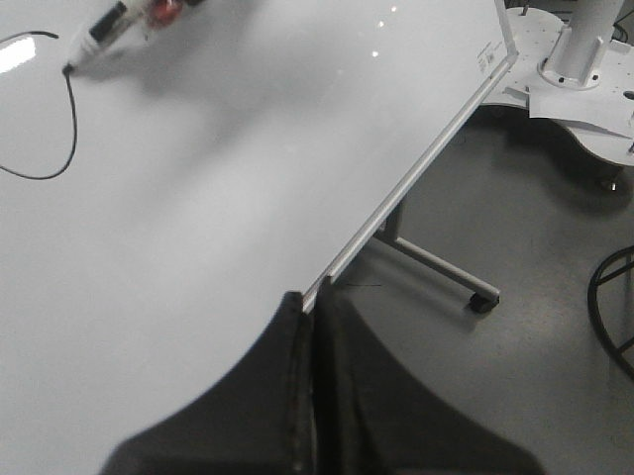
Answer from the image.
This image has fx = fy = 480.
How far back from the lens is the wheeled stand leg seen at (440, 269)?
It's about 137.1 cm away.

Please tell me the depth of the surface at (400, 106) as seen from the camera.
That's 52.5 cm.

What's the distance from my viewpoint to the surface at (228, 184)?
About 39.2 cm.

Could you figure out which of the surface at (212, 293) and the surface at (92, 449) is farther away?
The surface at (212, 293) is the more distant one.

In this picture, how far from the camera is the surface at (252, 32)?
The surface at (252, 32) sits about 39.5 cm away.

